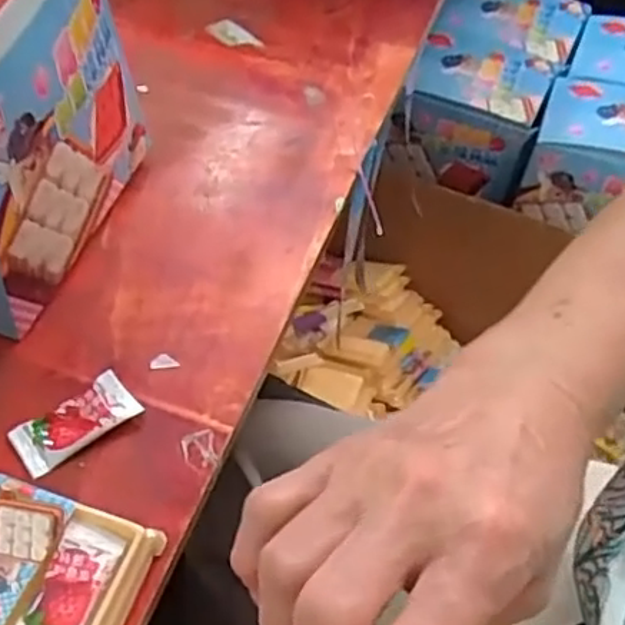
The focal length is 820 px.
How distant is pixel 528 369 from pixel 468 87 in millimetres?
665

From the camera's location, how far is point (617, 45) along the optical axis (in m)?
1.004

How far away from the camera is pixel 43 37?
0.351 m

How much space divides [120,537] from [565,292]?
200mm

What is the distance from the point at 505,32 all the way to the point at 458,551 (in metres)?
0.870

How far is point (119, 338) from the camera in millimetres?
406

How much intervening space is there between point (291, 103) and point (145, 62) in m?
0.106

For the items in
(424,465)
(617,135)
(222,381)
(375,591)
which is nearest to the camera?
(375,591)

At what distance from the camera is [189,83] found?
1.858 ft

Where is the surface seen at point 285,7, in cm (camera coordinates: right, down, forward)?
(-2.3, -22.9, 64.1)

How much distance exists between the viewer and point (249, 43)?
605 mm

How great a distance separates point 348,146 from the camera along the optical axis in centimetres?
53.5

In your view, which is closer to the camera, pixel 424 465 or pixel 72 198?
pixel 424 465

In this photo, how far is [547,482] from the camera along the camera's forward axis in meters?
0.245

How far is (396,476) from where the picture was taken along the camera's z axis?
0.235 m

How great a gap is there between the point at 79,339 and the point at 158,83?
23.2cm

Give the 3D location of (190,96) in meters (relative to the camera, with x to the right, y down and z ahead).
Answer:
(-0.083, -0.144, 0.556)

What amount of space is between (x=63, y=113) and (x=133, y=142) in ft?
0.312

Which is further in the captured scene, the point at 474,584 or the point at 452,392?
the point at 452,392

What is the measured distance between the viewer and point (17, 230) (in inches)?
14.32

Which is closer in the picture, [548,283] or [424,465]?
[424,465]

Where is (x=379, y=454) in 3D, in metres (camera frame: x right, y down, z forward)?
(0.020, 0.043, 0.248)

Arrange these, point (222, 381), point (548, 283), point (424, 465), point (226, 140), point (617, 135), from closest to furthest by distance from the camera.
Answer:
point (424, 465) → point (548, 283) → point (222, 381) → point (226, 140) → point (617, 135)
